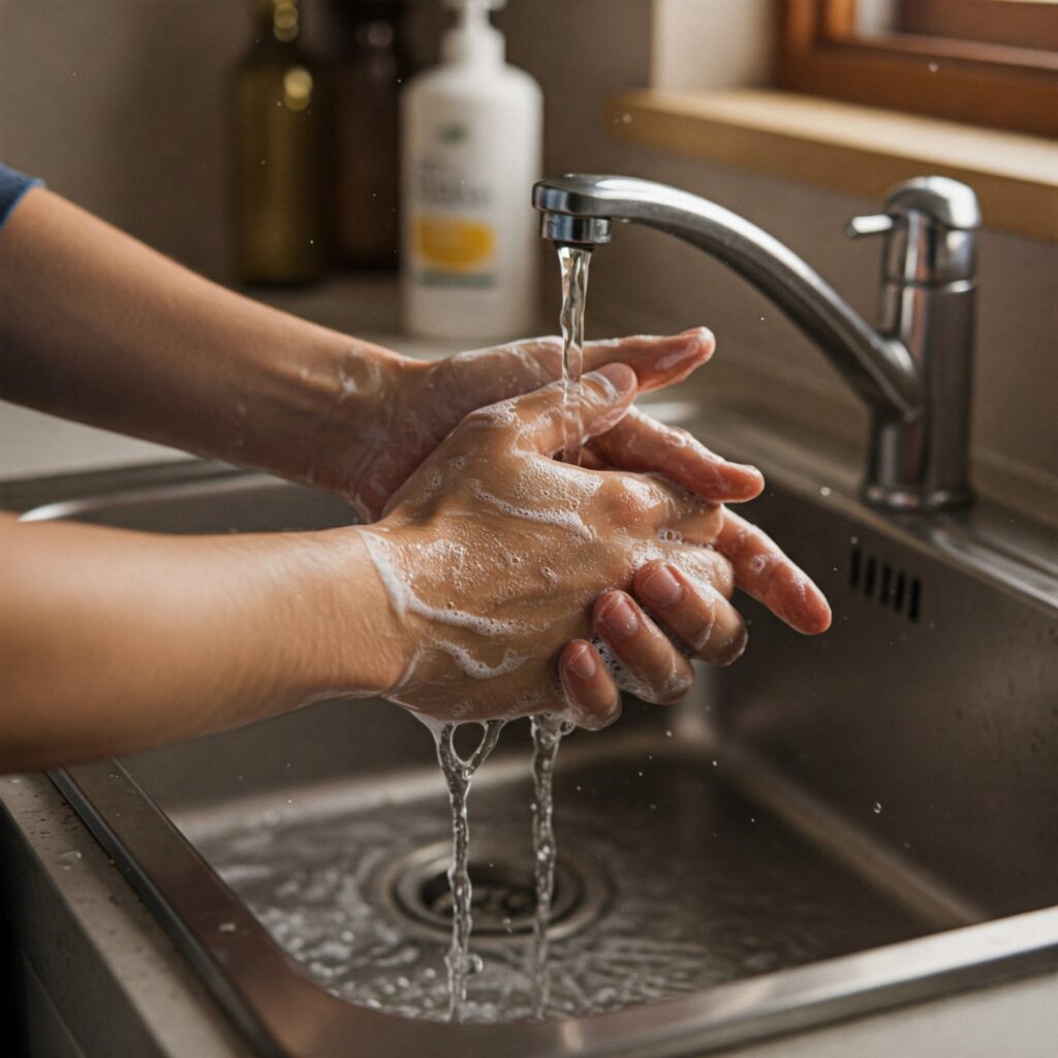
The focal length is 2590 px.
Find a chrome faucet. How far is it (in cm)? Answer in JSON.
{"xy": [864, 355], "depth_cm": 111.9}
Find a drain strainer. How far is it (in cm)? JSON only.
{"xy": [493, 891], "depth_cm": 112.1}
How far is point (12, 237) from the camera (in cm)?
107.4
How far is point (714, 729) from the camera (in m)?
1.204
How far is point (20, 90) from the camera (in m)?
1.481
